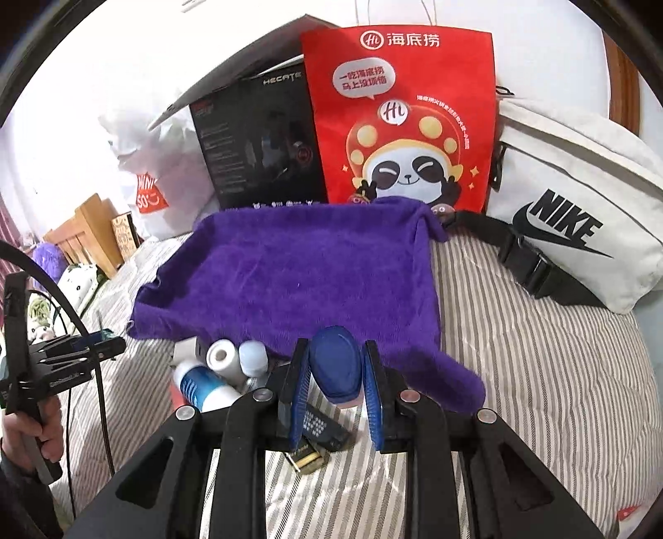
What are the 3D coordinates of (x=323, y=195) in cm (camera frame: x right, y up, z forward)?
(-2.0, 13.0, 37.1)

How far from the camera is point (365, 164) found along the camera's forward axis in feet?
0.994

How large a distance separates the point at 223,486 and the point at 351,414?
149 millimetres

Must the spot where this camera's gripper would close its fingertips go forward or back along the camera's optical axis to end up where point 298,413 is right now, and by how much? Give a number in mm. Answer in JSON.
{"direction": "back", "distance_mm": 57}

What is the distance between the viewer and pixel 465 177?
0.920 feet

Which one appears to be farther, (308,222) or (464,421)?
(308,222)

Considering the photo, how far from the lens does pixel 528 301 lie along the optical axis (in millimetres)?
217

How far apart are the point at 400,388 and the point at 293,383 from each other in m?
0.036

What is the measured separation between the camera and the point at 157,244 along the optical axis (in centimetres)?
43.2

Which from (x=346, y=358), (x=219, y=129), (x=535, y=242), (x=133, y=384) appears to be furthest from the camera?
(x=219, y=129)

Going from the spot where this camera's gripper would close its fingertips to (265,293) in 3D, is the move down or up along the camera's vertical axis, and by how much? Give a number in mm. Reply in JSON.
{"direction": "up", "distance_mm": 24}

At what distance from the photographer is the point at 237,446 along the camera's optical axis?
51mm

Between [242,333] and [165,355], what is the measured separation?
125mm

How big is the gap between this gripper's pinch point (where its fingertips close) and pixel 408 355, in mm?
61

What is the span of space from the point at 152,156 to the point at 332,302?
1.197ft

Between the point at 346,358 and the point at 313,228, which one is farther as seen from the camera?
the point at 313,228

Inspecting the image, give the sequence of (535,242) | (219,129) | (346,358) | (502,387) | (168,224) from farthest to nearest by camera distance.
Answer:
(168,224)
(219,129)
(535,242)
(502,387)
(346,358)

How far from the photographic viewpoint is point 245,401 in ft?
0.230

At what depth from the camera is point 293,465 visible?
0.142 m

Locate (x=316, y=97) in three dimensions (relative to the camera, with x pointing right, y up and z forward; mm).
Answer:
(-25, 227, 255)

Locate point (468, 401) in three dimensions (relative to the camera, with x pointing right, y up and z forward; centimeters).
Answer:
(9.3, -8.4, 14.8)

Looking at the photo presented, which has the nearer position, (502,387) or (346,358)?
(346,358)

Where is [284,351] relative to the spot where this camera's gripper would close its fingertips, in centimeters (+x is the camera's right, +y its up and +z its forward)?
(-4.2, -1.9, 6.4)

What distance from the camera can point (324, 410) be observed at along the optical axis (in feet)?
0.582

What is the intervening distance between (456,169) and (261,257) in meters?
0.277

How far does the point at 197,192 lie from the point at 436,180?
0.394m

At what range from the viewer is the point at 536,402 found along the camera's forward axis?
0.143 meters
